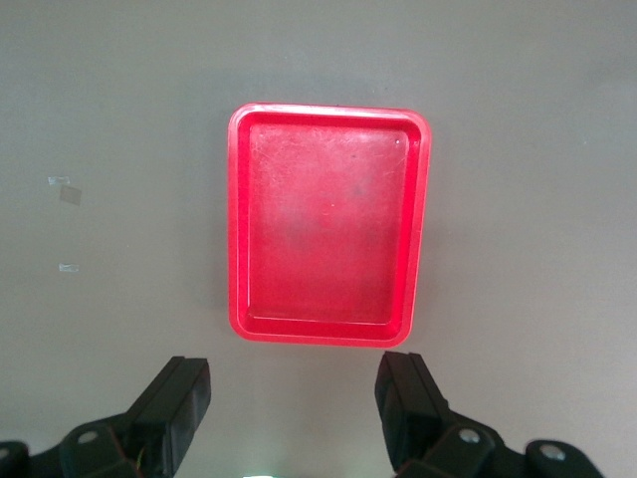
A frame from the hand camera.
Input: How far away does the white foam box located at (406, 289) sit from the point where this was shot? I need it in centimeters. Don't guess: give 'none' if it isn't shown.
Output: none
Input: At what distance from the camera does the spot at pixel (417, 277) appear? I need it in centimeters.
Output: About 56.6 centimetres
Input: Depth of the red tray located at (328, 224) from the viewer? I need it in centimeters. Don't guess: give 'none' if it isn't shown.
Output: About 55.2 centimetres
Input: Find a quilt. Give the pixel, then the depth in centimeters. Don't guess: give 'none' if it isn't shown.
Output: none
